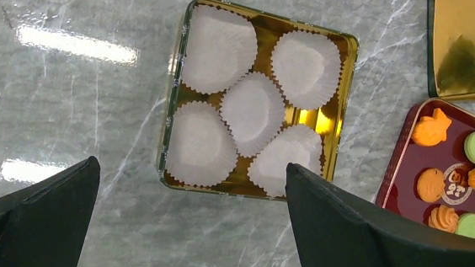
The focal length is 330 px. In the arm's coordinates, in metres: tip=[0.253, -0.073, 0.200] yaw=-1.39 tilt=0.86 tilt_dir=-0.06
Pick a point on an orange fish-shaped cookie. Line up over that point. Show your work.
Orange fish-shaped cookie: pixel (430, 129)
Where the gripper would land: (149, 136)
Error right in the image ≈ 0.331 m
Error up in the image ≈ 0.008 m
Image right, in the arm's axes = (cos(yaw), sin(yaw)) = (cos(-1.39), sin(-1.39)) = (0.180, -0.984)
Image up, in the arm's axes = (-sin(yaw), cos(yaw)) = (0.984, 0.180)
Move = error right × image right + error up × image up = 0.331 × (0.180, -0.984) + 0.008 × (0.984, 0.180) = (0.067, -0.324) m
Goal = tip + move = (0.253, -0.073) + (0.067, -0.324) = (0.320, -0.397) m
Length of the move = √(0.067² + (-0.324)²) = 0.331 m
Lined up before the move (within 0.02 m)? 0.331 ≥ 0.02, so no
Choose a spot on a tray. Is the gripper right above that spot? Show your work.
Tray: pixel (412, 158)
Where the gripper would land: (149, 136)
Error right in the image ≈ 0.322 m
Error up in the image ≈ -0.030 m
Image right, in the arm's axes = (cos(yaw), sin(yaw)) = (cos(-1.39), sin(-1.39)) = (0.180, -0.984)
Image up, in the arm's axes = (-sin(yaw), cos(yaw)) = (0.984, 0.180)
Move = error right × image right + error up × image up = 0.322 × (0.180, -0.984) + (-0.030) × (0.984, 0.180) = (0.028, -0.322) m
Goal = tip + move = (0.253, -0.073) + (0.028, -0.322) = (0.281, -0.395) m
Length of the move = √(0.028² + (-0.322)²) = 0.323 m
Lined up (within 0.02 m)? 0.323 ≥ 0.02, so no
